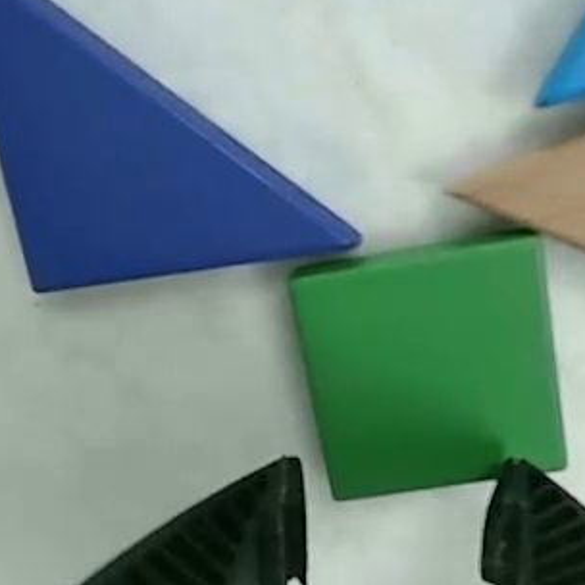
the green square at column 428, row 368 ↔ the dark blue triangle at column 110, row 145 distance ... 5.3 centimeters
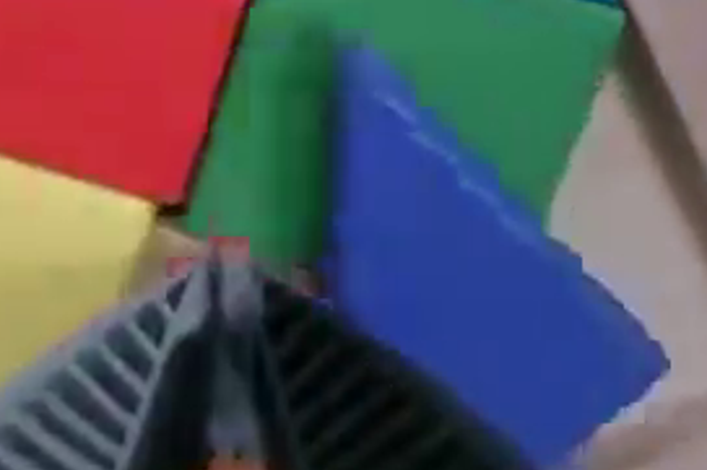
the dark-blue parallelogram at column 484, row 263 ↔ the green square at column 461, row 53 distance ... 2.0 centimeters
